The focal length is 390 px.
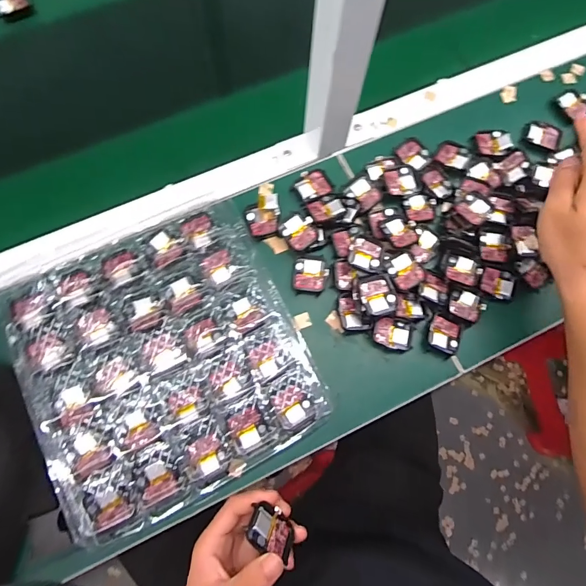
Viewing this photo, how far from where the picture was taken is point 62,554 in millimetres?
358

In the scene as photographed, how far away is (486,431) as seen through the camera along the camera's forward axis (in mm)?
1118

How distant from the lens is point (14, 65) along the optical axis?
0.640 metres

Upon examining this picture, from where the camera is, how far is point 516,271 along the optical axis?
451 millimetres

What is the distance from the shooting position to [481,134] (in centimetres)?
49.8

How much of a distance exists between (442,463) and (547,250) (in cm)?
89.1

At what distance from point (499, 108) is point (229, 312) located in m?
0.443

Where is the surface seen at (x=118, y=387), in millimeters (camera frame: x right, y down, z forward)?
(-174, 95, 390)

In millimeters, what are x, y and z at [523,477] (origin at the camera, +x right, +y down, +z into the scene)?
(643, 516, 1091)

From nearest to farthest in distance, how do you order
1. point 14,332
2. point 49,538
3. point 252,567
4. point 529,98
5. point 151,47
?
point 252,567
point 49,538
point 14,332
point 529,98
point 151,47

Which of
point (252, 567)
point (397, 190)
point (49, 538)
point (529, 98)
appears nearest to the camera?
point (252, 567)

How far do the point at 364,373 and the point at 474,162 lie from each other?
0.299 m

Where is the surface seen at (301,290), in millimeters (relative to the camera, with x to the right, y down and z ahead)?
(10, -3, 437)

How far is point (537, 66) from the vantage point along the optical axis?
0.540m

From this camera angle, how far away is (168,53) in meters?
0.789

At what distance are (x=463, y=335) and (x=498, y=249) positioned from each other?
0.115 metres

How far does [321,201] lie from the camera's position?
45.6cm

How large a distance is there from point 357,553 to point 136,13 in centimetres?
95.7

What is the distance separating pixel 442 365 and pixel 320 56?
13.25 inches

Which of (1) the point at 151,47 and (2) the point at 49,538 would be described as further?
(1) the point at 151,47

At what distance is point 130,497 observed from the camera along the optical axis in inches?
14.57

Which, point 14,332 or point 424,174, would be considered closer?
point 14,332

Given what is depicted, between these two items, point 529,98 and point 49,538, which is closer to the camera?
point 49,538
